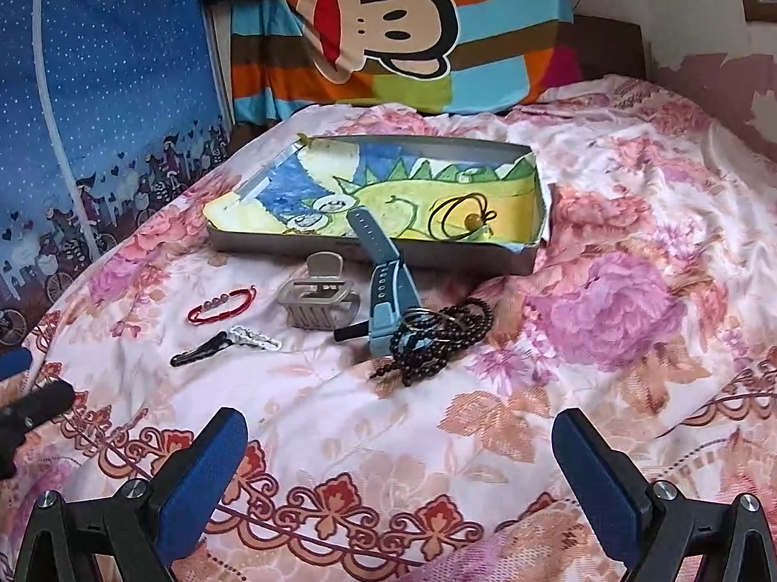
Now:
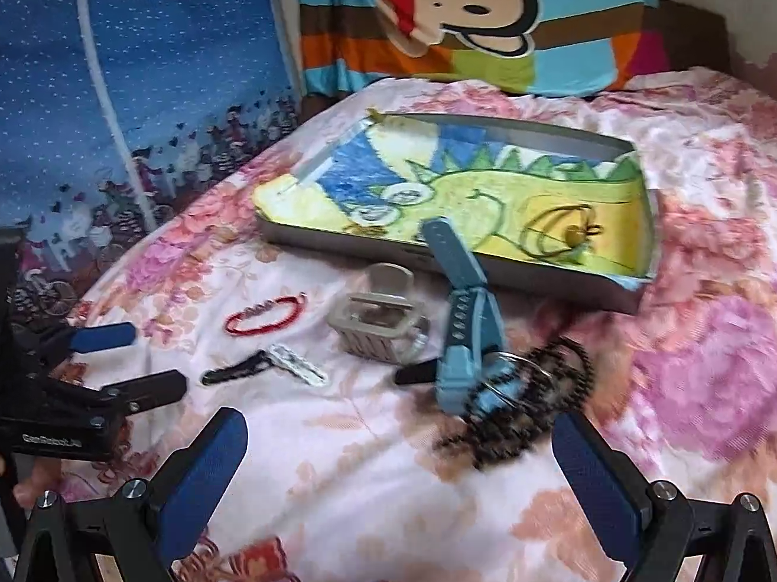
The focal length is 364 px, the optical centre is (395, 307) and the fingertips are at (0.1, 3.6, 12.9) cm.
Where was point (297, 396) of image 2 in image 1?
[258, 355]
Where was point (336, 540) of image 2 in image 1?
[303, 445]
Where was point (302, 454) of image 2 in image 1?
[267, 396]
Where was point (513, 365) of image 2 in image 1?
[428, 316]
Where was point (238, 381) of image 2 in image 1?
[204, 359]
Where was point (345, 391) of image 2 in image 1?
[296, 349]
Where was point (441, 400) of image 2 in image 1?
[373, 347]
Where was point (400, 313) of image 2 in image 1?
[335, 288]
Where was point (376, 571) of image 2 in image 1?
[337, 466]
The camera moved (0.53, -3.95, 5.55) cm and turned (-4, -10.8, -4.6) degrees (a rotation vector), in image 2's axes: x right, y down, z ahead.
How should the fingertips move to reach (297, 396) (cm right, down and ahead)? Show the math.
Match in image 1: (258, 355)
Lens distortion: small
Corrected for the turn = (258, 355) rotated by (4, 10.8, 4.6) degrees = (330, 320)
Parallax in y = 320 - 396 = -76 px
Pixels from centre = 320 - 307 = 13 px
Depth = (focal length × move down - pixels from centre × move ahead) / parallax = (364 × (-3.95) - 13 × 5.55) / (-76) = (-1437.8 - 72.15) / (-76) = -1509.95 / (-76) = 19.9 cm
Right of the camera ≈ -5.6 cm
Down from the camera ≈ 5.1 cm
From the fingertips = (right, down, depth) - fingertips = (-5.6, 5.1, 19.9) - (0.1, 3.6, 12.9) = (-5.7, 1.5, 7.0) cm
Between the fingers? no
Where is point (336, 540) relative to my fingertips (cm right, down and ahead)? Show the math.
Match in image 1: (303, 445)
Lens distortion: too large to triangulate
Depth ≈ 12.1 cm
Right of the camera ≈ -2.3 cm
Down from the camera ≈ 9.2 cm
From the fingertips = (right, down, depth) - fingertips = (-2.3, 9.2, 12.1) - (0.1, 3.6, 12.9) = (-2.4, 5.6, -0.8) cm
Between the fingers? no
